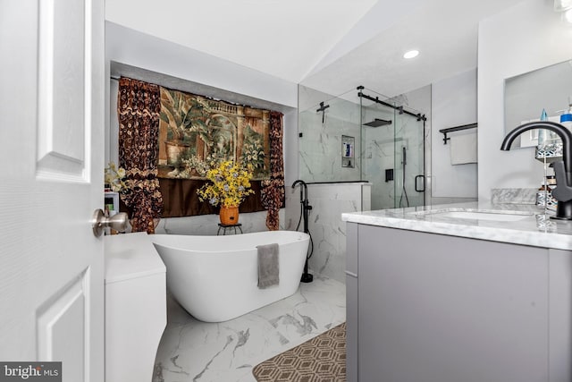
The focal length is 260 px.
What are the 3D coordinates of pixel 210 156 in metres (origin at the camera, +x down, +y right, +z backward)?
(-0.40, -0.87, -2.96)

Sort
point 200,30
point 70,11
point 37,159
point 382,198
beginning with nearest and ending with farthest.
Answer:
point 37,159, point 70,11, point 200,30, point 382,198

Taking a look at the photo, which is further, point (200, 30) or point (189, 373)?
point (200, 30)

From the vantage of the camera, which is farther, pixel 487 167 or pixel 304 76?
pixel 304 76

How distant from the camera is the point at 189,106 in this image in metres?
2.79

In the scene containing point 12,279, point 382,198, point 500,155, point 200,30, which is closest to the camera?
point 12,279

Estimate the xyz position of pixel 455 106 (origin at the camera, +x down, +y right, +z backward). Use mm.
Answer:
(-996, 2007, -3055)

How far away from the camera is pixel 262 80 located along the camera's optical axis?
3.07 meters

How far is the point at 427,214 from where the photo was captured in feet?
3.68

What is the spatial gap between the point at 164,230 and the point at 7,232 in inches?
106

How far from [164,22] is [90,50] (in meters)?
2.10

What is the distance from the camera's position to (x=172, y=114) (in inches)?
105

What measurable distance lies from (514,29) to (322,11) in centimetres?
149

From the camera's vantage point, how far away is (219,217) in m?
3.09

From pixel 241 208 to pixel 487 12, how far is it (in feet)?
9.64

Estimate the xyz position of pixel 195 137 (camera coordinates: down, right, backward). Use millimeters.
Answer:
(-592, -1001, -2844)

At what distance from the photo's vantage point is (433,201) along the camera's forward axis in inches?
127

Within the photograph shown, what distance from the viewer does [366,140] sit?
10.3 ft

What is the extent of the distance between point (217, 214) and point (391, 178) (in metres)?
2.23

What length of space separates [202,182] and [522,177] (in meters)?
2.88

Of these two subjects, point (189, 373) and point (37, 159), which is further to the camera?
point (189, 373)

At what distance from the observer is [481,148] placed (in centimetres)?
204

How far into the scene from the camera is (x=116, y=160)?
2.45 metres
